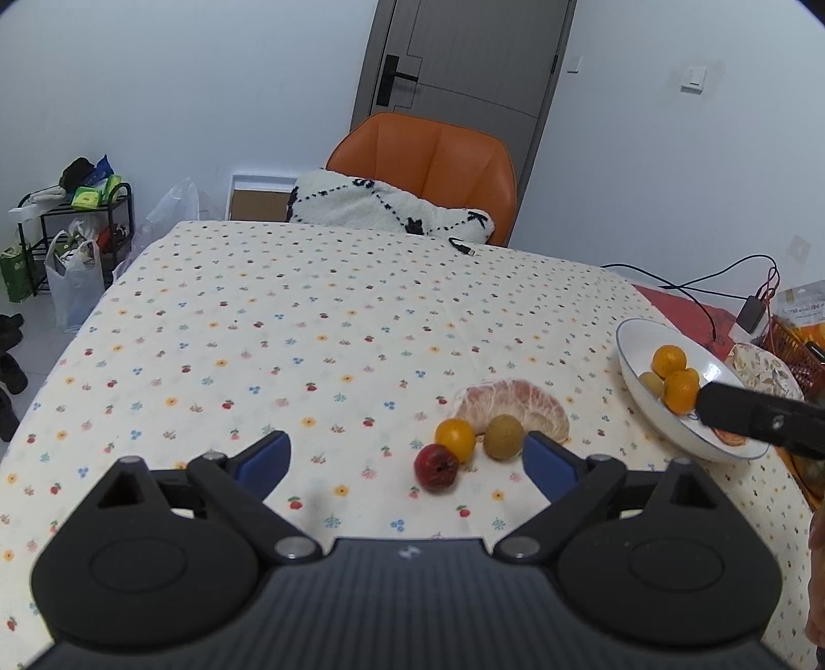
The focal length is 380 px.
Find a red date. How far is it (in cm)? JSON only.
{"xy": [435, 468], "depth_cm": 19.6}
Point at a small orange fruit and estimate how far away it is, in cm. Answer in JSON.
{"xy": [456, 437], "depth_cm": 21.8}
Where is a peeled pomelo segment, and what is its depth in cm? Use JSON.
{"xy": [516, 407], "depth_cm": 25.5}
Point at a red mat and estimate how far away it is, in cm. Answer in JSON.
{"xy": [691, 313], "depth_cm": 59.5}
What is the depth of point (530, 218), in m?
1.756
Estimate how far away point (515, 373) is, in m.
0.312
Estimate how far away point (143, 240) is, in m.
1.269
